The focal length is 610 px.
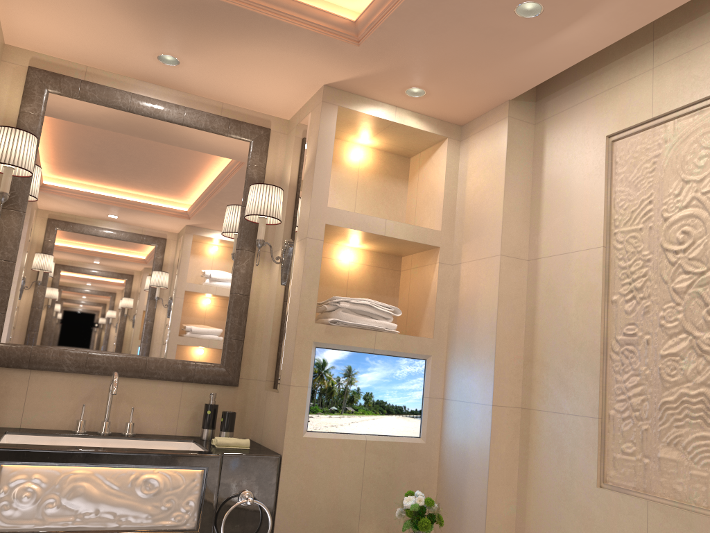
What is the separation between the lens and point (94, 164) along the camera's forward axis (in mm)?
2808

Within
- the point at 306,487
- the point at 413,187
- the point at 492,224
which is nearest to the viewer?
the point at 306,487

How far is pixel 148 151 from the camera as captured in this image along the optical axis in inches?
115

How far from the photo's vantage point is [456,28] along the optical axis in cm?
227

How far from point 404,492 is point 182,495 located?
98 centimetres

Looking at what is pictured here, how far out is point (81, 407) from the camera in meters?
2.69

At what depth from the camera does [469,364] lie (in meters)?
2.74

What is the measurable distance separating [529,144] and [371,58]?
2.73 feet

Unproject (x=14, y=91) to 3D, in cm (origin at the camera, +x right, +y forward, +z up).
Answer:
(-151, 272, 77)

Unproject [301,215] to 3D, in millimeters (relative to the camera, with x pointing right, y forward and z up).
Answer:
(-246, 2816, 233)

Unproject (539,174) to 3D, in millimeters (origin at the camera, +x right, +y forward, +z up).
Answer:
(825, 2746, 410)

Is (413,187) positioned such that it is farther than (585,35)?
Yes

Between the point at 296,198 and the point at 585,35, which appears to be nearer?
the point at 585,35

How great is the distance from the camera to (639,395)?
6.97ft

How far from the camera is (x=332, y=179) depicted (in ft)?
10.5

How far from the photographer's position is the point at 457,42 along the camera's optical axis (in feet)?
7.76

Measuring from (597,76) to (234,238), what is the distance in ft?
5.88

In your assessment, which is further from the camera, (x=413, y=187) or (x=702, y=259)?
(x=413, y=187)

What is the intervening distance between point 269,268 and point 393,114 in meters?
0.98

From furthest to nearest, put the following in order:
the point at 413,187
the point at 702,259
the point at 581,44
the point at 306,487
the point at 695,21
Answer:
the point at 413,187
the point at 306,487
the point at 581,44
the point at 695,21
the point at 702,259

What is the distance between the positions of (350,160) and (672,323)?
1786mm

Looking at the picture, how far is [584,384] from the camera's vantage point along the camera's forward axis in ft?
7.60

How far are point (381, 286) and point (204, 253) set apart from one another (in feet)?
3.04
